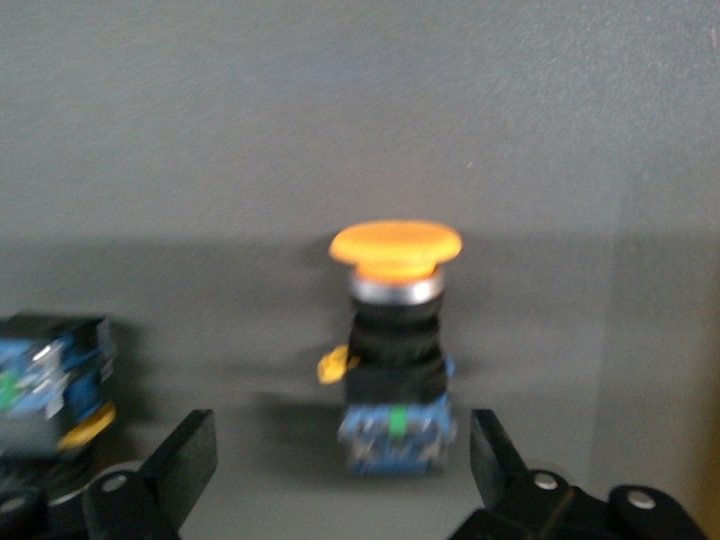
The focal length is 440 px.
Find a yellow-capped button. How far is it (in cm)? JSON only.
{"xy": [394, 338], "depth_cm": 13.9}
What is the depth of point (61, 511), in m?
0.102
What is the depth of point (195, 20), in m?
0.141
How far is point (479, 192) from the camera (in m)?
0.151
